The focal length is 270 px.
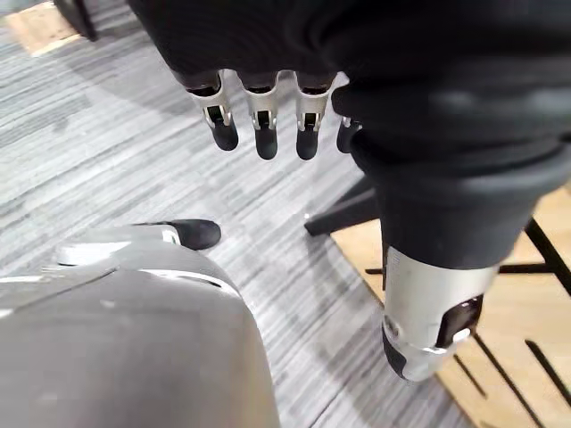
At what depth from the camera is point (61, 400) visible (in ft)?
0.334

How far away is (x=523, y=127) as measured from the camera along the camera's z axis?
0.166 feet

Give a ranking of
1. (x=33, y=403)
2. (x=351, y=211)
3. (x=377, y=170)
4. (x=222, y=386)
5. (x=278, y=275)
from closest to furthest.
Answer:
(x=377, y=170), (x=33, y=403), (x=222, y=386), (x=351, y=211), (x=278, y=275)

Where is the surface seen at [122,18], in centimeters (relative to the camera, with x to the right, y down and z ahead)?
(-39.8, -47.4, 62.8)

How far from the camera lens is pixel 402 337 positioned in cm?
10.1

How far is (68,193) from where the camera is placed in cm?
53.9

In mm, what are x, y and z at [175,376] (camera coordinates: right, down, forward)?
(-55, 72, 126)

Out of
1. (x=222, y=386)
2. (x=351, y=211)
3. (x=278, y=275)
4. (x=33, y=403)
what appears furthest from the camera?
(x=278, y=275)

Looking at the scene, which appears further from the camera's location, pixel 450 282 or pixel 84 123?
pixel 84 123

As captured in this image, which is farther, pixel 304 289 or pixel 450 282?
pixel 304 289

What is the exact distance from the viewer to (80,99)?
1.882 ft

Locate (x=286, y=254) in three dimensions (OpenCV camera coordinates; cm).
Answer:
(-1.6, 7.8, 64.7)

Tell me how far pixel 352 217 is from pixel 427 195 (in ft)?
1.456

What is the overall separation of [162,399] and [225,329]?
55 mm

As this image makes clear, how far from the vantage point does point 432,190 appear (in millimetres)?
63

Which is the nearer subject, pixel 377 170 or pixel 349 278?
pixel 377 170

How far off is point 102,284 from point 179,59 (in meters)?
0.155

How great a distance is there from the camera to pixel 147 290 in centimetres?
17.9

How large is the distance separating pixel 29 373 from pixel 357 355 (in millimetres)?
652

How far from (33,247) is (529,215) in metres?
0.701

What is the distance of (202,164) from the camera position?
2.065ft

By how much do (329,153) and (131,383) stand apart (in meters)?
0.691

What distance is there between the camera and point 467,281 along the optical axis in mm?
78
